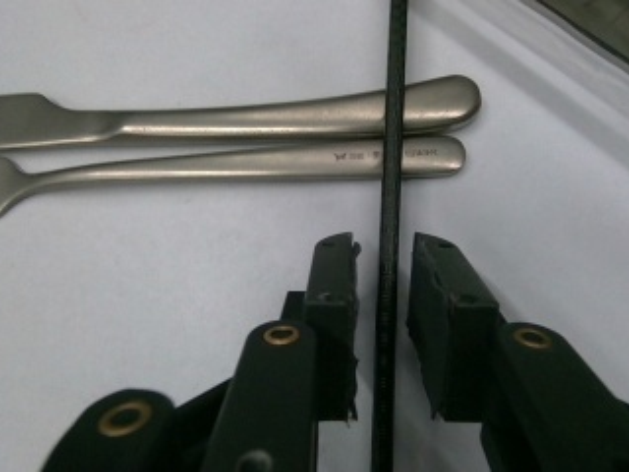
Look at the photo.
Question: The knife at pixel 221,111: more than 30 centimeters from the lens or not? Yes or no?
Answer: no

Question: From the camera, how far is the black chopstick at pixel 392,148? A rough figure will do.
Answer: Looks like 12 centimeters.

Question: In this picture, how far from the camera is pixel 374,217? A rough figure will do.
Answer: It's roughly 12 centimeters from the lens.

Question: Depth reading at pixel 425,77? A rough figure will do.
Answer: 14 centimeters from the camera.

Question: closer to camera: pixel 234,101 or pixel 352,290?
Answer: Pixel 352,290 is closest.

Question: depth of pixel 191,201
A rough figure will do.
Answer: It's roughly 13 centimeters from the lens.

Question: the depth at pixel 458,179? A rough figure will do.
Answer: It's about 12 centimeters away.

